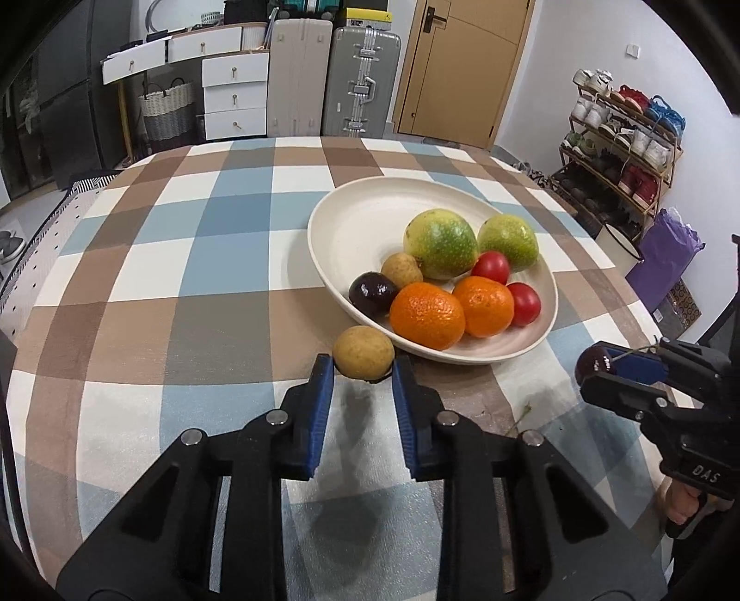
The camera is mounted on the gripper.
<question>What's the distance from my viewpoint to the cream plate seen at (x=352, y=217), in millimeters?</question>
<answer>265mm</answer>
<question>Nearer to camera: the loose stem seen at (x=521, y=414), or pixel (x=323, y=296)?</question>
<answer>the loose stem seen at (x=521, y=414)</answer>
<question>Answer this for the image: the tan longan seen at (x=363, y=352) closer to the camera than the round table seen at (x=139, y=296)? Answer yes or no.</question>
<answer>yes</answer>
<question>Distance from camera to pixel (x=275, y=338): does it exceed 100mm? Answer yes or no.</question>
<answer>yes</answer>
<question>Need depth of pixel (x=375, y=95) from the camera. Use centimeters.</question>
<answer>135.0cm</answer>
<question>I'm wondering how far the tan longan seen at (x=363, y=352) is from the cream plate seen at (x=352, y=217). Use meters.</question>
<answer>0.166m</answer>
